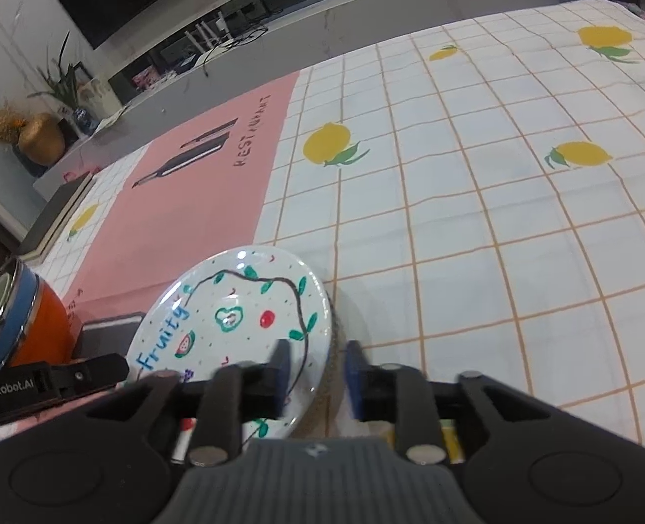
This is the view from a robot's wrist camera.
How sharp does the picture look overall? Slightly soft and hazy
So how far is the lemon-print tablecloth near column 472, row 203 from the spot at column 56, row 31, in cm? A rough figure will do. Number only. 232
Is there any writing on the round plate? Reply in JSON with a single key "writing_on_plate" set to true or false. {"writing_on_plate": true}
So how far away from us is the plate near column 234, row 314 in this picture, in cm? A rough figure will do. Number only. 22
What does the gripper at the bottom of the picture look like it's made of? Mostly black plastic
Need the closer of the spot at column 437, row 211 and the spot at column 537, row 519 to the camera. spot at column 537, row 519
